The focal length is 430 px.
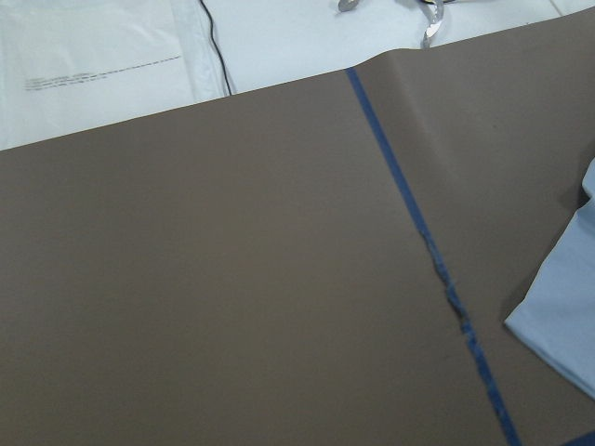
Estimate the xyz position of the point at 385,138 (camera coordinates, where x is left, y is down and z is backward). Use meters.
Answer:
(-0.089, -0.088, -0.438)

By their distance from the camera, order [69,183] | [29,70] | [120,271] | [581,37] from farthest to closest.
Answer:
[29,70] > [581,37] > [69,183] > [120,271]

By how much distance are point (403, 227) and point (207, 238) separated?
0.180m

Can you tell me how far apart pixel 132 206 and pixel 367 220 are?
0.714 ft

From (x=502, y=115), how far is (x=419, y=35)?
23.1 centimetres

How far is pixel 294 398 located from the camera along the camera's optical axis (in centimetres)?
34.2

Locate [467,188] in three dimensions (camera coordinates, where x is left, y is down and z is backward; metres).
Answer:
(-0.165, -0.036, -0.421)

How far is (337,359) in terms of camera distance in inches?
13.97

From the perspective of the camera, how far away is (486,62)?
1.584 ft

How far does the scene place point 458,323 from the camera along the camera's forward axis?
14.58 inches

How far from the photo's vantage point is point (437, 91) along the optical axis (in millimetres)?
464

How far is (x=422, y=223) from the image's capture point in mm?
404

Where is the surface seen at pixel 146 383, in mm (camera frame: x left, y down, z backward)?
(120, 125, -342)

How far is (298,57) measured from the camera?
1.952 ft

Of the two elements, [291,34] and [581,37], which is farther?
[291,34]

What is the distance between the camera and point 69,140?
0.421 metres

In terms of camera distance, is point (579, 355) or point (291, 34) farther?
point (291, 34)

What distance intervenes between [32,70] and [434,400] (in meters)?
0.610

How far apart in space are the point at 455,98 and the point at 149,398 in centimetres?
41.2

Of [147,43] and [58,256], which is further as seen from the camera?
[147,43]

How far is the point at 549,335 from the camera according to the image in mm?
369

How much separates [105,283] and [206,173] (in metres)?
0.134

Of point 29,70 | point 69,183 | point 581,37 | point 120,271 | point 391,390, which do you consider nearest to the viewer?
point 391,390
